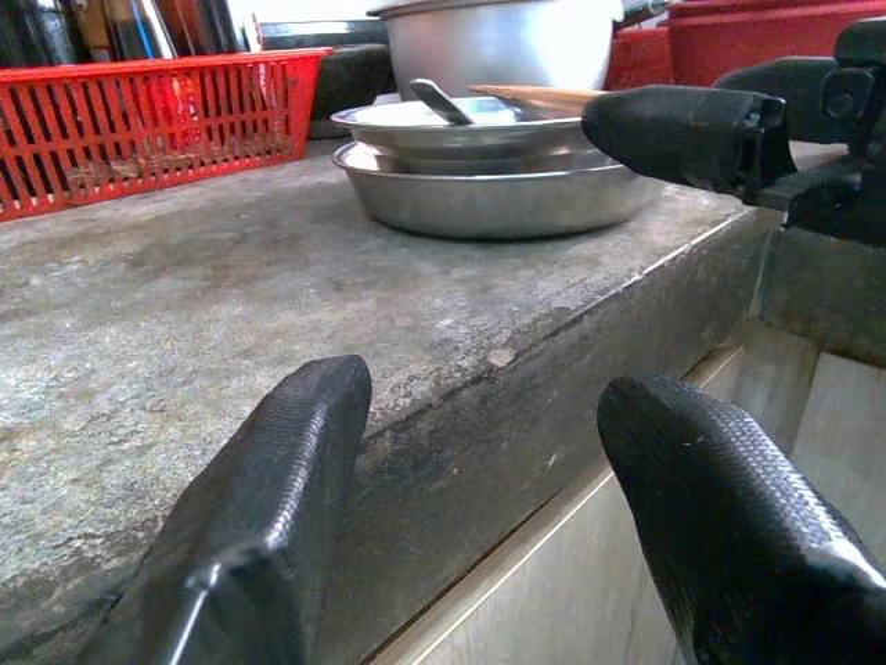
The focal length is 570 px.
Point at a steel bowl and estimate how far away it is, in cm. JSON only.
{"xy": [591, 193], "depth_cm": 23.4}
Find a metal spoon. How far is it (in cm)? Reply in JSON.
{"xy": [425, 89], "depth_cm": 25.2}
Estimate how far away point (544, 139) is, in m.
0.226
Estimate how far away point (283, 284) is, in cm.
22.5
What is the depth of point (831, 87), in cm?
16.4
